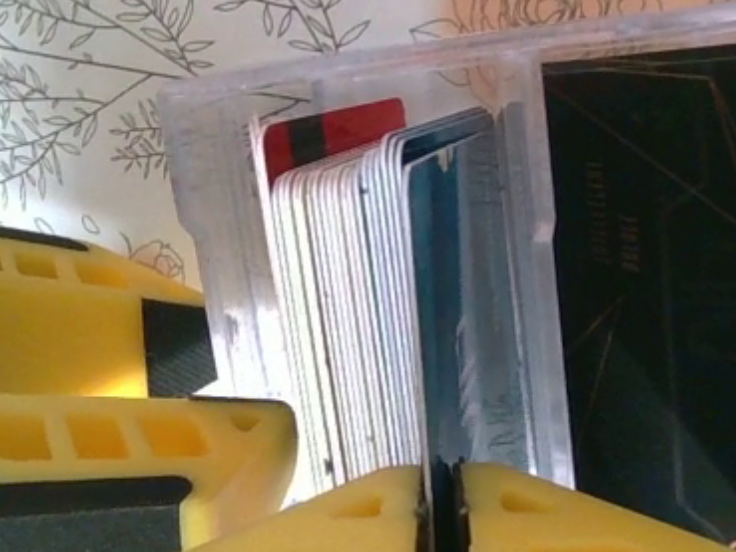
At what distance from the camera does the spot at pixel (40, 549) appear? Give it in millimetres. Somewhere near 102 mm.
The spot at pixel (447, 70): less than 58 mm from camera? no
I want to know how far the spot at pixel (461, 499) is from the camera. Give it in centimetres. I'd say 8.5 cm.
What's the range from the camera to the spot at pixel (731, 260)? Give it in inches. Close to 3.5 in.
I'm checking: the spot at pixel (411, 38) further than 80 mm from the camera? yes
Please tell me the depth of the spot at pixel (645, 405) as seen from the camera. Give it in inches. 4.2 in from the camera.
